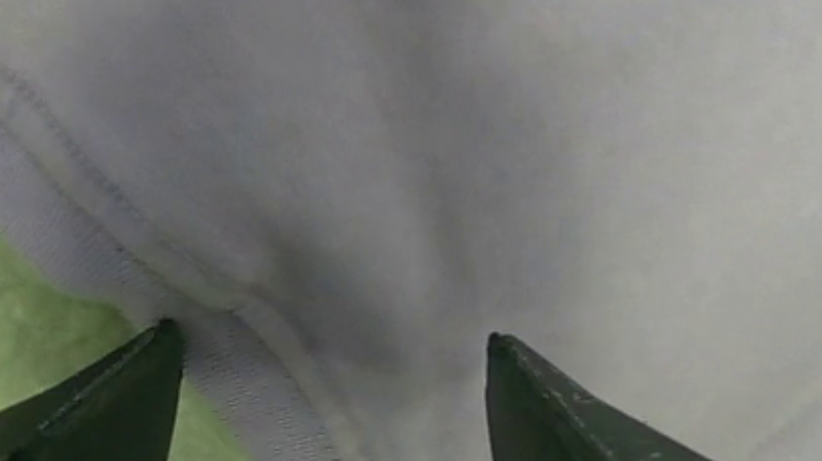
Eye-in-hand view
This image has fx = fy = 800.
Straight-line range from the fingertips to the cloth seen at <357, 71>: 0.05 metres.
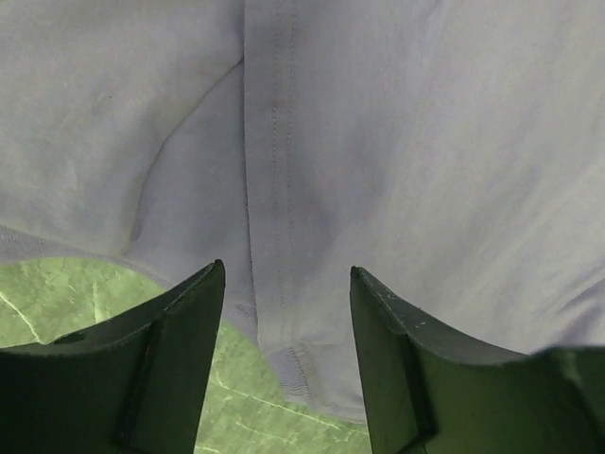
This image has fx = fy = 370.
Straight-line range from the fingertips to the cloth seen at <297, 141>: 0.06 metres.
